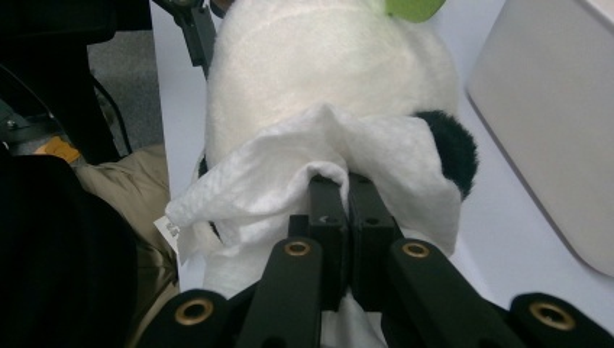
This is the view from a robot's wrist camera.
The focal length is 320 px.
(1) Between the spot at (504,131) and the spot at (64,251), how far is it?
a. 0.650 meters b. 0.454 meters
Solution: b
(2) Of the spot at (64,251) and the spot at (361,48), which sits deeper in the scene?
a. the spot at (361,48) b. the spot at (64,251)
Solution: b
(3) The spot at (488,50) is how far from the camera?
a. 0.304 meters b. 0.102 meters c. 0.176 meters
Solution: a
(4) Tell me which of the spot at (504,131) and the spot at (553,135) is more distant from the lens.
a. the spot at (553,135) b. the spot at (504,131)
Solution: b
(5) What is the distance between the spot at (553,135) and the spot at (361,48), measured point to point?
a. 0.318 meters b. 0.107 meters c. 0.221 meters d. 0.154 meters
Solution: c
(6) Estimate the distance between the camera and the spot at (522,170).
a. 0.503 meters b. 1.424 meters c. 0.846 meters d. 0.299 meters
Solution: d
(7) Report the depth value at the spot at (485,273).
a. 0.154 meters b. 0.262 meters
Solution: b
